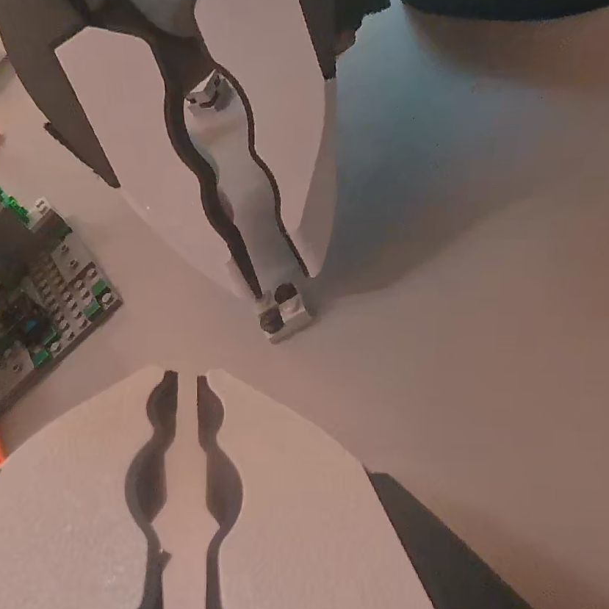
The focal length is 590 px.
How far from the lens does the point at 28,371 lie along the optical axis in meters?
0.245

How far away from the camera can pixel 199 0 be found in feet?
0.565

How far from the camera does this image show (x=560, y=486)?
0.145 meters

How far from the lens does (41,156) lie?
0.379m

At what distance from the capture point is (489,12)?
0.256m

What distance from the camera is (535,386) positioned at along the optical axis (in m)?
0.163

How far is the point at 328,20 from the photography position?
0.173 m
